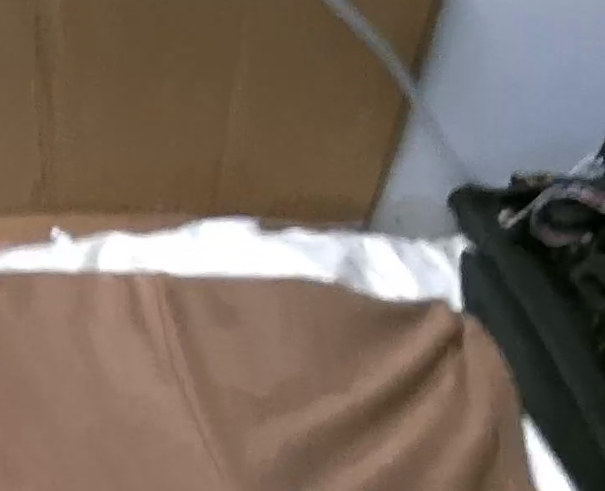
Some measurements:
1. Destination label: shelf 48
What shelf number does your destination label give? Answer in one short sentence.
The label gives shelf 48.
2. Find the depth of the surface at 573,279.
about 30.4 centimetres
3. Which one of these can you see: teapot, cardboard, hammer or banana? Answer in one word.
Cardboard
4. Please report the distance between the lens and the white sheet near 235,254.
about 34.4 centimetres
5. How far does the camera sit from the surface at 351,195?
about 43.2 centimetres
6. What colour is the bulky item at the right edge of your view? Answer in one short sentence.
It is black.
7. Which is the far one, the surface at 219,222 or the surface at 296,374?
the surface at 219,222
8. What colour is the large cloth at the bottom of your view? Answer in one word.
Brown
